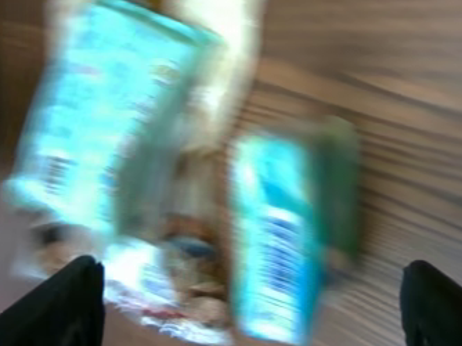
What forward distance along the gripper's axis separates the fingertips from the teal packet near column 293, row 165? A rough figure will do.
6 cm

